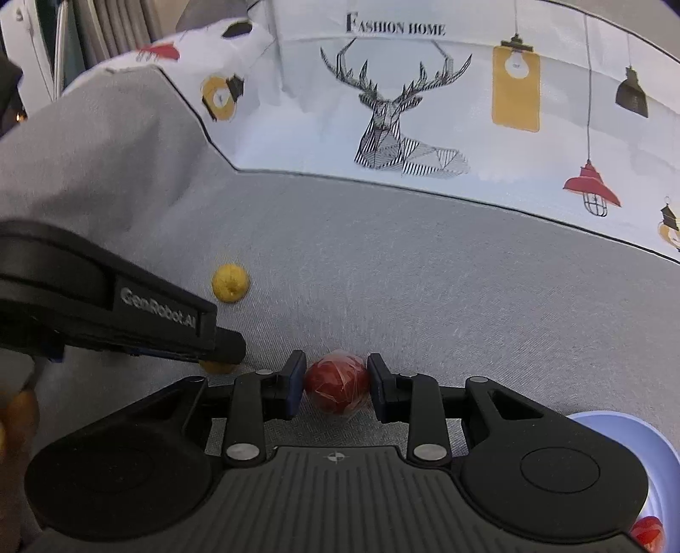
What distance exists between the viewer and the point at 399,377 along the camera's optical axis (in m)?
0.108

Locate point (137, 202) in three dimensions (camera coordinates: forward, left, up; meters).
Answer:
(0.261, 0.196, 0.081)

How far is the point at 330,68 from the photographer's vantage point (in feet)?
1.160

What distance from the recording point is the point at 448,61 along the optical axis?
0.301 meters

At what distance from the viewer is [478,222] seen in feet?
0.844

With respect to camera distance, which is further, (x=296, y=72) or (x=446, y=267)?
(x=296, y=72)

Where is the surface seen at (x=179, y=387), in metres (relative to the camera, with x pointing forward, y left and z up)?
(0.084, 0.047, -0.031)

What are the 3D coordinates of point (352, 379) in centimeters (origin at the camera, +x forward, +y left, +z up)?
(12.7, -0.6, -3.9)

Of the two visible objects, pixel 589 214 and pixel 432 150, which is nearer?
pixel 589 214

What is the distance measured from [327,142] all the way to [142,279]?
332 millimetres

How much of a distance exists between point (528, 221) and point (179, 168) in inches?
13.84

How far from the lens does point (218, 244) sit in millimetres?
266

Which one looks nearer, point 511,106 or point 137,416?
point 137,416

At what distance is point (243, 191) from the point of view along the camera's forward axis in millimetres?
315

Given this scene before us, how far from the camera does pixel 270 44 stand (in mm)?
350

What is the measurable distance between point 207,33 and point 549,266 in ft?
1.734

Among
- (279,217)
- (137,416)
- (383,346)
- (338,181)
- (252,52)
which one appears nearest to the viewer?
(137,416)

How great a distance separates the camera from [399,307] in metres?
0.210

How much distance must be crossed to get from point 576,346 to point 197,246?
31.7 centimetres

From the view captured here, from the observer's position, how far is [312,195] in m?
0.300

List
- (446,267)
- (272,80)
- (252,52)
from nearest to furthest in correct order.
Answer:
(446,267) → (252,52) → (272,80)

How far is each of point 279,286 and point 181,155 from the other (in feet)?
0.640

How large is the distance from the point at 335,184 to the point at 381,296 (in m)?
0.146
